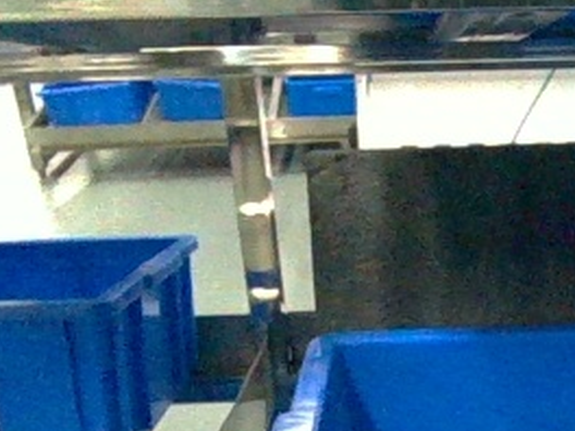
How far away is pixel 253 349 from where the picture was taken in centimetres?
104.9

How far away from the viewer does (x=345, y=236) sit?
539mm

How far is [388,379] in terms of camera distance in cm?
52.8

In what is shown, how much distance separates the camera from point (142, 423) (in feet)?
2.814

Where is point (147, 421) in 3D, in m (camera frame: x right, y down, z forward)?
(-0.134, 0.199, 0.867)

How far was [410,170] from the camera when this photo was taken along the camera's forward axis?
0.528 metres

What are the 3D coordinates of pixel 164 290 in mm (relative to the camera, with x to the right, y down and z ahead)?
(-121, 77, 923)

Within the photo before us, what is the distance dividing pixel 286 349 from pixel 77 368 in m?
0.331

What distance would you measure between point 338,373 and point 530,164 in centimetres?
16.9

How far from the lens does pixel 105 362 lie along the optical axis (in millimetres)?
769

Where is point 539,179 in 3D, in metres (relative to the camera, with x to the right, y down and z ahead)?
(0.150, -0.023, 0.516)

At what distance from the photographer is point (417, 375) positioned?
1.724ft

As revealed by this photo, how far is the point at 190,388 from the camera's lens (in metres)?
1.032

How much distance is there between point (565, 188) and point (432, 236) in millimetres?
85

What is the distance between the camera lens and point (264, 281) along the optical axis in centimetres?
103.0
